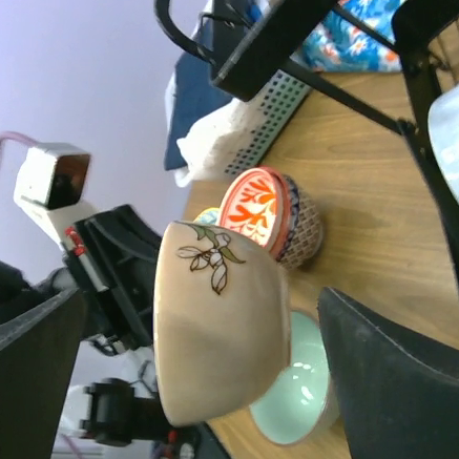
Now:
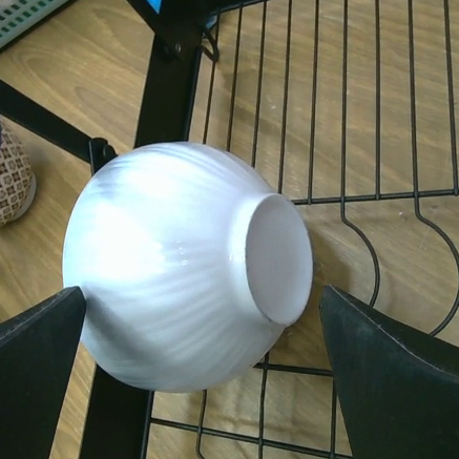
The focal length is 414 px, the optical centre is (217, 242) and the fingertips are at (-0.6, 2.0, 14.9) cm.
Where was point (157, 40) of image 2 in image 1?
[403, 64]
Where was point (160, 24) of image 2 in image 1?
[403, 52]
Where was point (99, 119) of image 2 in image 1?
[356, 156]
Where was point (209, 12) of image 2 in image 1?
[428, 39]
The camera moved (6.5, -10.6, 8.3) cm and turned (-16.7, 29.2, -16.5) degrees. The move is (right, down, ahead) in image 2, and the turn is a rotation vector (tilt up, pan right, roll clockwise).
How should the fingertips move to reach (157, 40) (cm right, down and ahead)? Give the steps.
In image 1: (403, 64)
Lens distortion: small
With the camera's turn undone = (403, 64) rotated by (16.7, -29.2, 16.5) degrees = (254, -32)
Parallax in x = 254 − 157 = 97 px
Pixels from centre = 254 − 217 = 37 px
Depth = (focal length × move right − pixels from centre × move ahead) ÷ parallax = (414 × 6.5 − 37 × 8.3) ÷ 97 = (2691 − 307.1) ÷ 97 = 2383.9 ÷ 97 = 24.6 cm
Right of the camera ≈ -3.6 cm
Down from the camera ≈ -12.1 cm
From the fingertips = (right, down, depth) − fingertips = (-3.6, -12.1, 24.6) − (-0.6, 2.0, 14.9) = (-3.0, -14.1, 9.7) cm
Would the fingertips close on that exact spot? no
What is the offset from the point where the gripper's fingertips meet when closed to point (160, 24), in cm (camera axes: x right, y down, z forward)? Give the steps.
In image 1: (403, 52)
Lens distortion: small
With the camera's turn undone = (403, 52) rotated by (16.7, -29.2, 16.5) degrees = (258, -45)
Parallax in x = 258 − 160 = 98 px
Pixels from centre = 258 − 217 = 41 px
Depth = (focal length × move right − pixels from centre × move ahead) ÷ parallax = (414 × 6.5 − 41 × 8.3) ÷ 98 = (2691 − 340.3) ÷ 98 = 2350.7 ÷ 98 = 24.0 cm
Right of the camera ≈ -3.3 cm
Down from the camera ≈ -12.8 cm
From the fingertips = (right, down, depth) − fingertips = (-3.3, -12.8, 24.0) − (-0.6, 2.0, 14.9) = (-2.7, -14.8, 9.1) cm
Would the fingertips close on that exact spot? no
